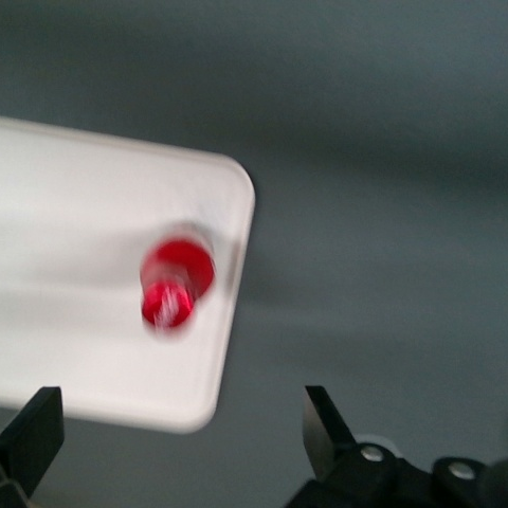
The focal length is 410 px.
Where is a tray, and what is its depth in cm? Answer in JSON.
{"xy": [20, 297], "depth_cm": 39.2}
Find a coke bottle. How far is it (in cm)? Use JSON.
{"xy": [175, 279], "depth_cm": 22.2}
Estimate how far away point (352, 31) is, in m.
0.355
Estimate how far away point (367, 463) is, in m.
0.091
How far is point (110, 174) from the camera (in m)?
0.373
